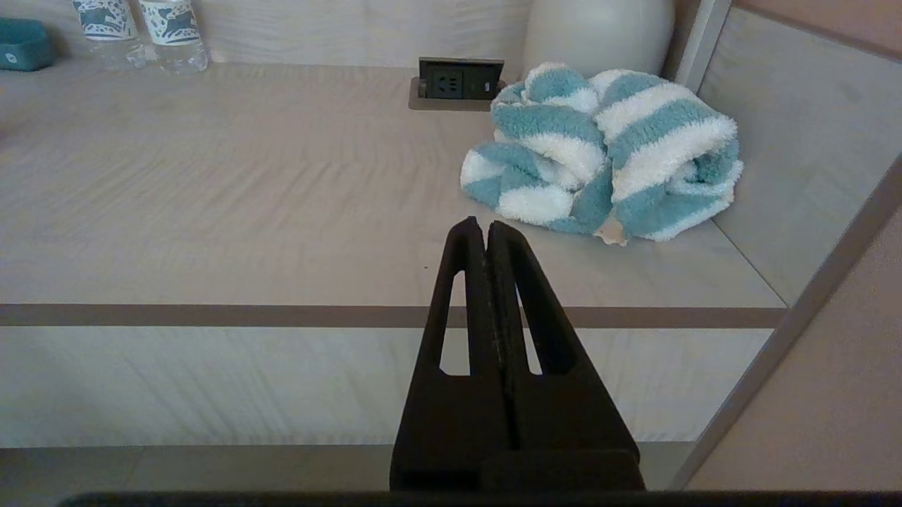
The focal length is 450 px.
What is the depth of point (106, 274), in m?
0.323
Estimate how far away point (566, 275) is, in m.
0.337
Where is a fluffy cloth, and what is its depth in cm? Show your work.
Location: (609, 163)
Edge pixels: (497, 127), (734, 183)
Size in pixels = √((734 − 497)² + (183 − 127)²) = 244 px
Actual size ≈ 19.6 cm
Distance from the camera = focal length × actual size ÷ size in pixels = 450 × 19.6 ÷ 244 = 36.1 cm
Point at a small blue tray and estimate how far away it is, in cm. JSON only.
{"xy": [26, 50], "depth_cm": 62.9}
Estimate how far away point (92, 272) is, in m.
0.324
